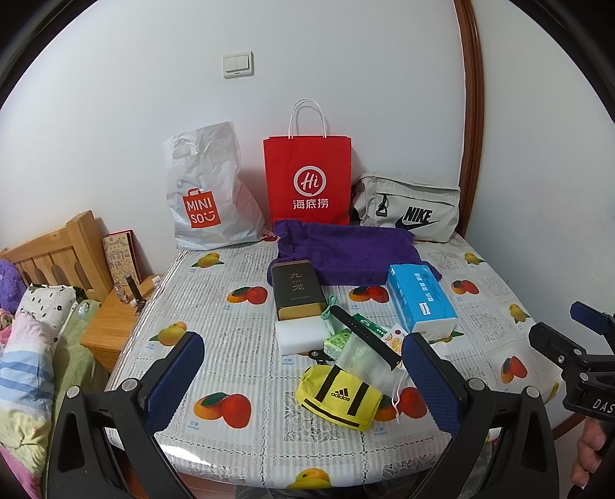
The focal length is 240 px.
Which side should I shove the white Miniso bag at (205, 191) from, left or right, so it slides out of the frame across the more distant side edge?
Left.

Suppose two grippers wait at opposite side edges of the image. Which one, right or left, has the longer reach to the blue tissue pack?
Left.

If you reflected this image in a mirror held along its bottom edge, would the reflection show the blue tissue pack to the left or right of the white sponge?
Right.

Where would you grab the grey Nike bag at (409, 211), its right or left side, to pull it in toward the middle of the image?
Left.

